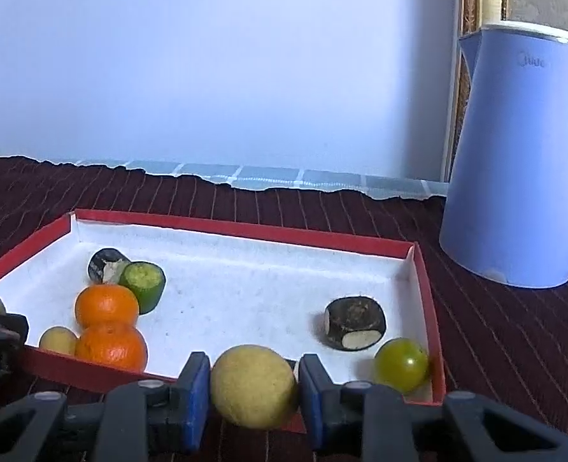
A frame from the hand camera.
(1) Give the pixel coordinates of a round yellow fruit.
Solution: x=254, y=384
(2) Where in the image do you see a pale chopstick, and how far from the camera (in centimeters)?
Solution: Not found.
(3) Point to a small yellow fruit, then give the depth in centimeters.
Solution: x=57, y=339, 25.7 cm
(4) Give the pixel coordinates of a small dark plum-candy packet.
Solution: No small dark plum-candy packet in this image.
